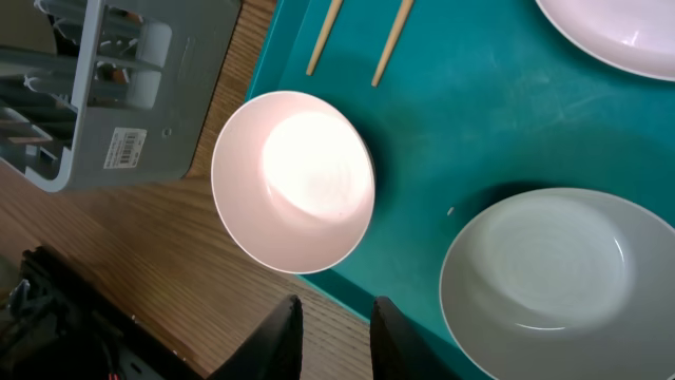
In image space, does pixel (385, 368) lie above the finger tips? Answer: no
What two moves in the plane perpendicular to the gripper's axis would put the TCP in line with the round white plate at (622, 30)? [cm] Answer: right 15 cm, up 7 cm
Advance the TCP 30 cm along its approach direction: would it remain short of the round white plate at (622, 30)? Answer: no
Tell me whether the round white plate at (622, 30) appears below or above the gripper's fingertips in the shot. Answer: above
